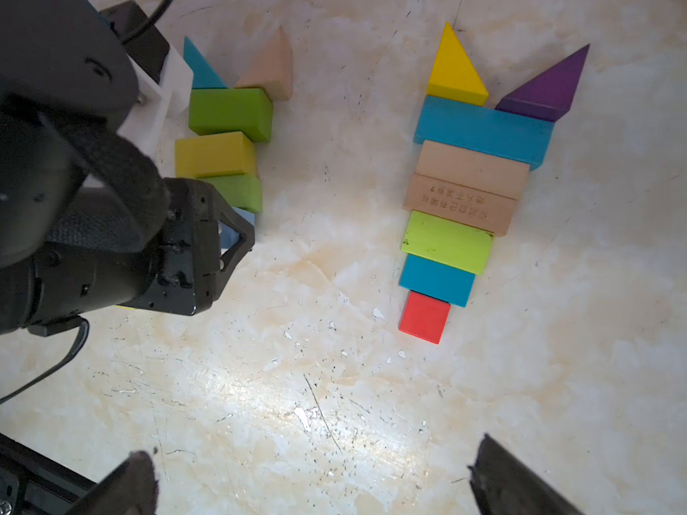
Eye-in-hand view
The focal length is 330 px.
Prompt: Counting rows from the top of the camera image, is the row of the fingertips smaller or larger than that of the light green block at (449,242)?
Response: The row number is larger for the fingertips.

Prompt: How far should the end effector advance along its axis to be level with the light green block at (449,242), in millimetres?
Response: The axial distance from the jaws to the light green block at (449,242) is 168 mm.

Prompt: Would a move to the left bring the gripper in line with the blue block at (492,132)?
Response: No.

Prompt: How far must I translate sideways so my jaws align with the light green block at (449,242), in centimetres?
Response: The lateral offset of the light green block at (449,242) from the gripper fingertips is 9.7 cm to the right.

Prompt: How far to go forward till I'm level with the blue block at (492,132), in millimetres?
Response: Looking down the gripper's axis, the fingertips are behind the blue block at (492,132) by 195 mm.

